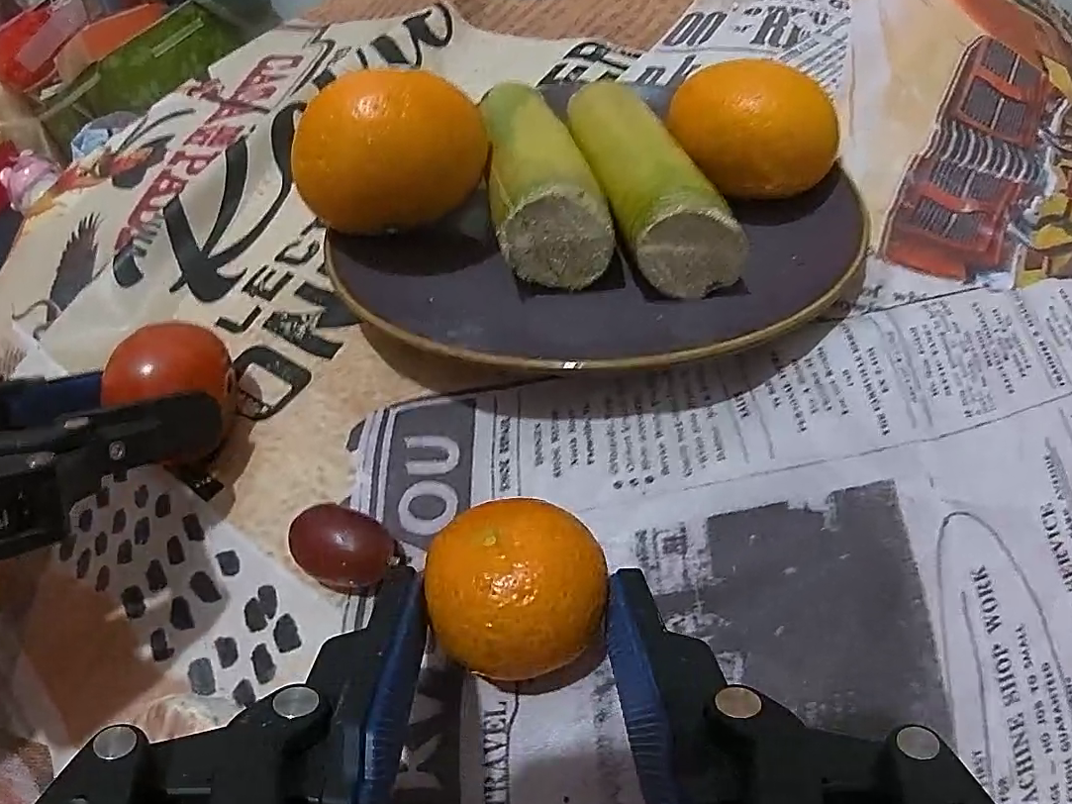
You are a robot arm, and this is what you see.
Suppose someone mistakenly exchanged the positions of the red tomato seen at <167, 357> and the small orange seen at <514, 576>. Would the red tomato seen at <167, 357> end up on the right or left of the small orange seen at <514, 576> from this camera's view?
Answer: right
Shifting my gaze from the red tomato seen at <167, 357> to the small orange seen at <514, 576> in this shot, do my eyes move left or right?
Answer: right
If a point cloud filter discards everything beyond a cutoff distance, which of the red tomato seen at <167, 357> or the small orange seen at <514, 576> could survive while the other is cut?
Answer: the small orange
